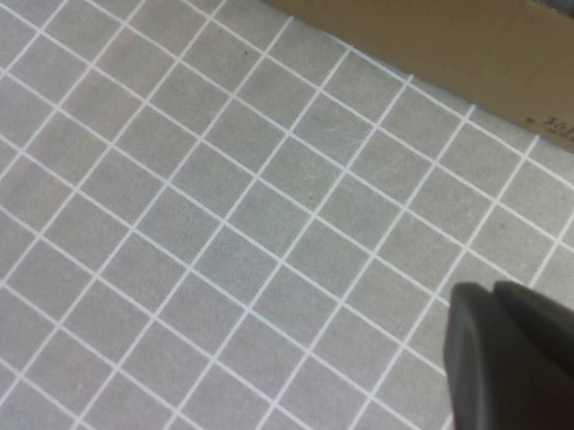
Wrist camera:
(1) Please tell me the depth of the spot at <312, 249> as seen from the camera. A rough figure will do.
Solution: It's roughly 0.36m from the lens.
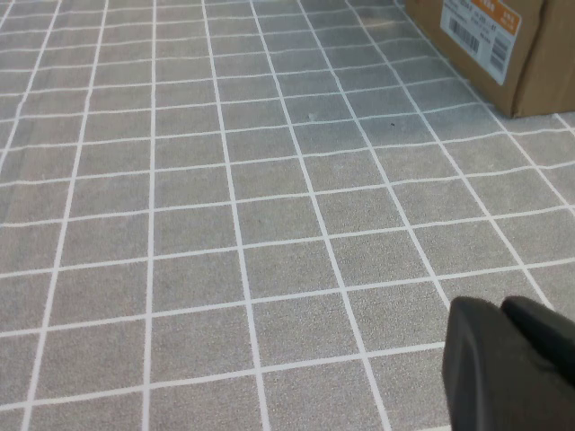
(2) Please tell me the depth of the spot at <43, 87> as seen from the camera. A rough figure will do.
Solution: It's roughly 0.44m from the lens.
